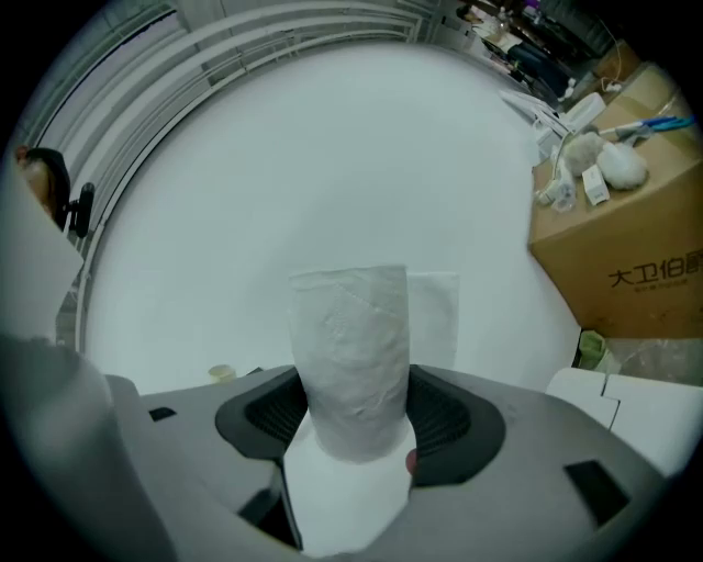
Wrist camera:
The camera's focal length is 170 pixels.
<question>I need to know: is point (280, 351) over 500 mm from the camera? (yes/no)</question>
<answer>no</answer>
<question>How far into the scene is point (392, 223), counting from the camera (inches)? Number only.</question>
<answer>15.9</answer>
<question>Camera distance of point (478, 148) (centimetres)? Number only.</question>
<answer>48.7</answer>
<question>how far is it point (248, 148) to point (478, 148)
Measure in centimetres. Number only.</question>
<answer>91.3</answer>
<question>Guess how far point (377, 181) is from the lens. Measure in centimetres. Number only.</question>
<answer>42.5</answer>
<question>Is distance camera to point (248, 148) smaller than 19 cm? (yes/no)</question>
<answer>no</answer>
